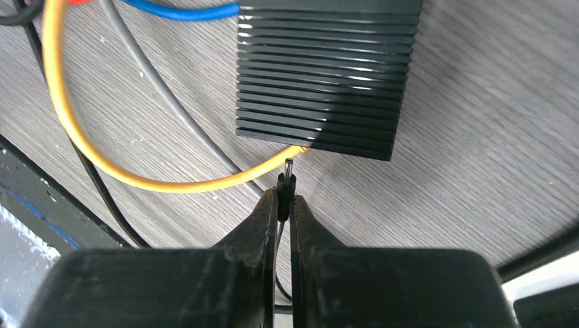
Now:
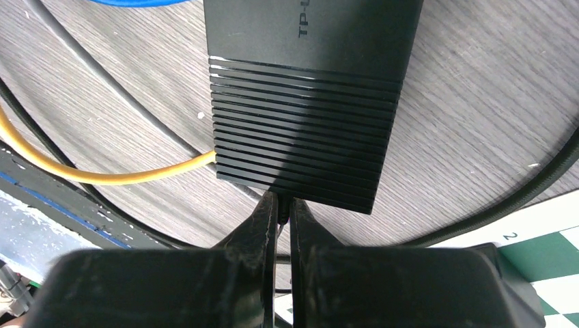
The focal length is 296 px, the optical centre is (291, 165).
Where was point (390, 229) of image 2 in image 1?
hidden
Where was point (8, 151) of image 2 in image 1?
[45, 181]
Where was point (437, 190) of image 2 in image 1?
[507, 209]
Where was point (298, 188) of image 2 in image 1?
moved
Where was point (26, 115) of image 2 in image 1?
hidden
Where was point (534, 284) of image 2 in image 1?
out of view
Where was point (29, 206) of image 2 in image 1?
[48, 245]
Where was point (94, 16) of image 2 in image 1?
[161, 34]
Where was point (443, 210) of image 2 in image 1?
[516, 236]
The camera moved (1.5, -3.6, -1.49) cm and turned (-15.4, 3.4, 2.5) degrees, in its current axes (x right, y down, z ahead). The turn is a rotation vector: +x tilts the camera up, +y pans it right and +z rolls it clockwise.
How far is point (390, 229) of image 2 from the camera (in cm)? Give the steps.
Same point in image 1: hidden, so can't triangulate
Depth by eye ~ 19.1 cm
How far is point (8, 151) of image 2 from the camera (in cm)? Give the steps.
Same point in image 1: (45, 181)
Lens distortion: small
Corrected for the turn = (45, 181) rotated by (15.4, -3.4, -2.5) degrees = (8, 111)
Shift in y = 111 - 151 = -40 px
Pixels from centre = 111 - 165 = -54 px
Depth = (focal length * move down - pixels from centre * move ahead) / shift = (296 * (-3.6) - (-54) * (-1.49)) / (-40) = (-1065.6 - 80.46) / (-40) = -1146.06 / (-40) = 28.7 cm
